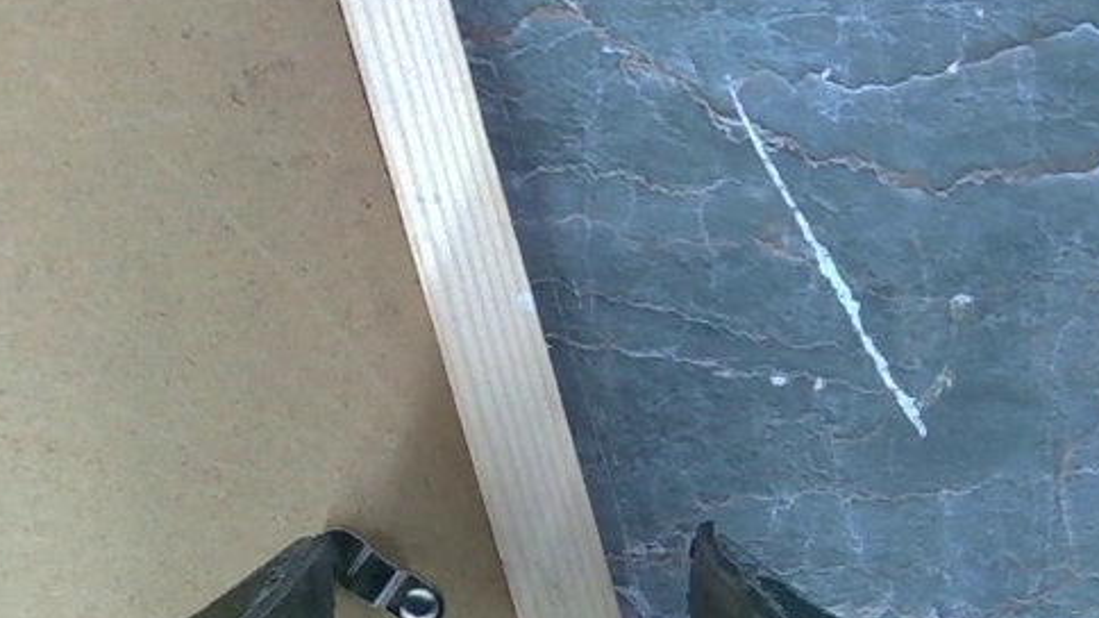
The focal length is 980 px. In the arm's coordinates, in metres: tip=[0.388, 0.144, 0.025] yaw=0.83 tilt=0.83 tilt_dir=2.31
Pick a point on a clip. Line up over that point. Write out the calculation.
Clip: pixel (393, 589)
Where the gripper would land: (508, 550)
Offset right in the picture ≈ -0.018 m
Offset up in the picture ≈ -0.007 m
Picture right, in the arm's axes = (cos(yaw), sin(yaw)) = (cos(0.83), sin(0.83)) = (0.675, 0.738)
Picture up, in the arm's axes = (-sin(yaw), cos(yaw)) = (-0.738, 0.675)
Move = offset right * picture right + offset up * picture up = -0.018 * (0.675, 0.738) + (-0.007) * (-0.738, 0.675) = (-0.007, -0.018) m
Goal = tip + move = (0.388, 0.144) + (-0.007, -0.018) = (0.381, 0.126) m
Length of the move = sqrt((-0.007)^2 + (-0.018)^2) = 0.019 m
Lined up before moving (within 0.02 m)? 0.019 < 0.02, so yes
